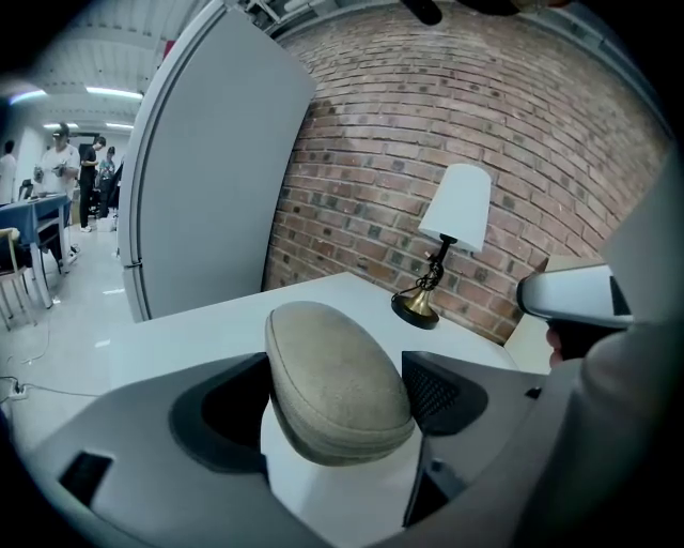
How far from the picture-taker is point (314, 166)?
602 mm

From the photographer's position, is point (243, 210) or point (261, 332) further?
point (243, 210)

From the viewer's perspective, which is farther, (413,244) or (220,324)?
(413,244)

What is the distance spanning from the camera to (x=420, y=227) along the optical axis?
342mm

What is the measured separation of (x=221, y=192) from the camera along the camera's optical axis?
0.42 m

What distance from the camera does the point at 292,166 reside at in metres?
0.66

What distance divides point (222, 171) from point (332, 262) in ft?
1.63

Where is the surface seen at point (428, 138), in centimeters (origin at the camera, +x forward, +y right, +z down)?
(39.7, 28.5, -43.9)

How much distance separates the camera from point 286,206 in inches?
27.40

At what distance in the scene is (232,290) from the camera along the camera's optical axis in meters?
0.62

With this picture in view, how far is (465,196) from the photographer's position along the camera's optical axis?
269mm

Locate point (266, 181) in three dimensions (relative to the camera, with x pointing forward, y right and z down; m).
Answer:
(0.546, -0.284, -0.358)

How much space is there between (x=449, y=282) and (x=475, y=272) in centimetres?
8.4

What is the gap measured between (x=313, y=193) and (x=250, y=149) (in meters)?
0.29

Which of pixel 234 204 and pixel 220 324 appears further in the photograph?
pixel 234 204

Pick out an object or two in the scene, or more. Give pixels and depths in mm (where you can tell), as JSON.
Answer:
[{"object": "white table", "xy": [213, 328], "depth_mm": 174}, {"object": "case", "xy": [336, 375]}]

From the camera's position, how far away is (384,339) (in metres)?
0.28

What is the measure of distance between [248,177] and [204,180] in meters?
0.16
